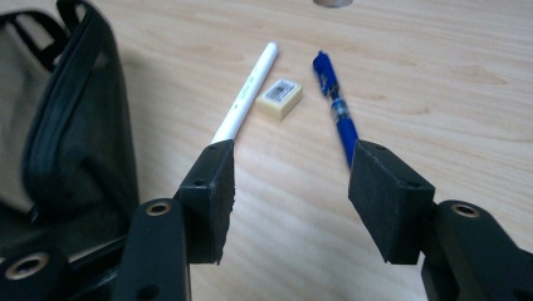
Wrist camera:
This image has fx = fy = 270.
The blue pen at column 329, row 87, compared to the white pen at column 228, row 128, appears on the right side in the image.
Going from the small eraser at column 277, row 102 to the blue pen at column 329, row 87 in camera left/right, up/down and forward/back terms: 0.04 metres to the right, 0.01 metres up and 0.02 metres forward.
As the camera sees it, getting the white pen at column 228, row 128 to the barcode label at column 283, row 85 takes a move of 0.04 metres to the right, 0.03 metres up and 0.02 metres forward.
